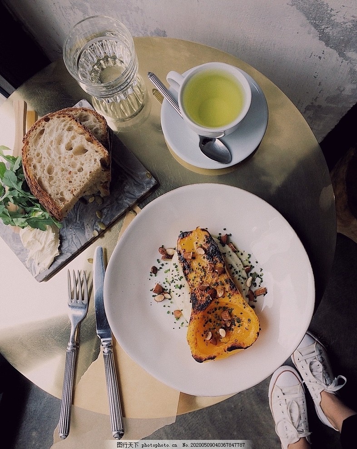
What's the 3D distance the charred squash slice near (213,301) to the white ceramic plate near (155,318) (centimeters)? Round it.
~8 centimetres

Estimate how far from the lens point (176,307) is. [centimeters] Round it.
~64 centimetres

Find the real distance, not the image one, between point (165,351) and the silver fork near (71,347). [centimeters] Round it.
~12 centimetres

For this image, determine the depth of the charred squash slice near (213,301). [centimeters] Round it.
~61 centimetres

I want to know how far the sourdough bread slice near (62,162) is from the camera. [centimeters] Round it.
~64 centimetres

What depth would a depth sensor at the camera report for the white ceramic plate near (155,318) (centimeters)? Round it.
~64 centimetres

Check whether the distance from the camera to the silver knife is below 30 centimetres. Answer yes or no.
no

